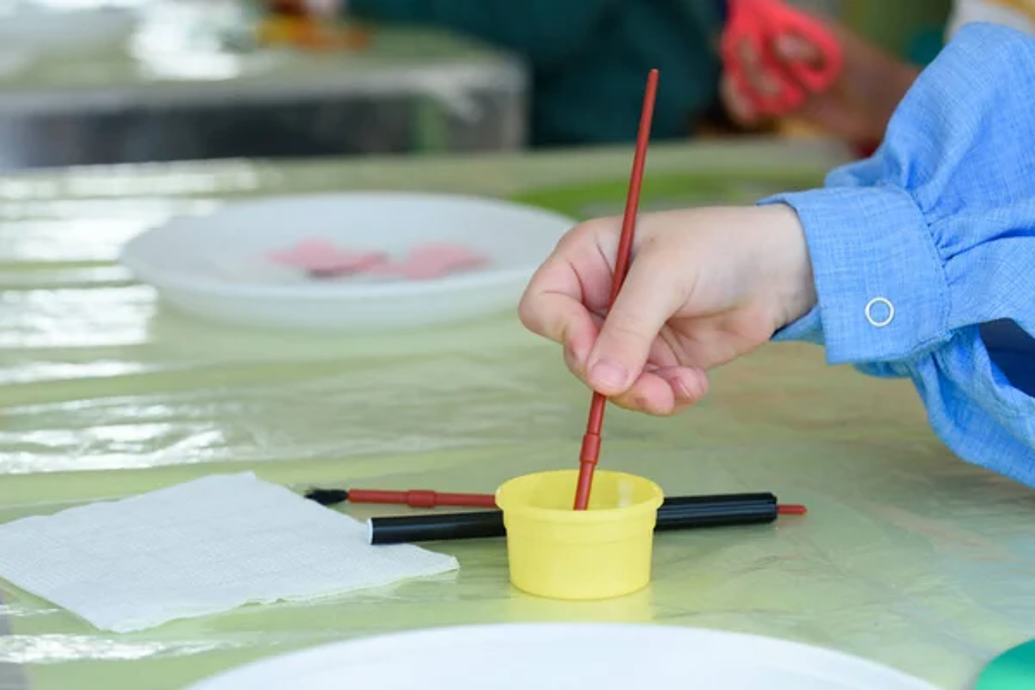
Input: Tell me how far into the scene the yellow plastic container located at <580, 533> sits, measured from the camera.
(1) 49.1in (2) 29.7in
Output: 2
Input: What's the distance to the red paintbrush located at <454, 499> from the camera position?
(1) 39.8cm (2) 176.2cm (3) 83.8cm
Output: 3
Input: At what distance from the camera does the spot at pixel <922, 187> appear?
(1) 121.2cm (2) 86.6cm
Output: 2
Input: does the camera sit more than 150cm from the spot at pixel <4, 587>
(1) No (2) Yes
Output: 1
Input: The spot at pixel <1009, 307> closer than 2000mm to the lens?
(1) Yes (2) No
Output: 1
